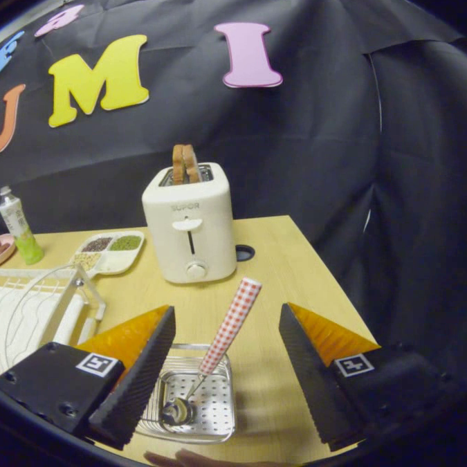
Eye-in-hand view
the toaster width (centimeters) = 12.0
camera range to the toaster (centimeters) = 29.2
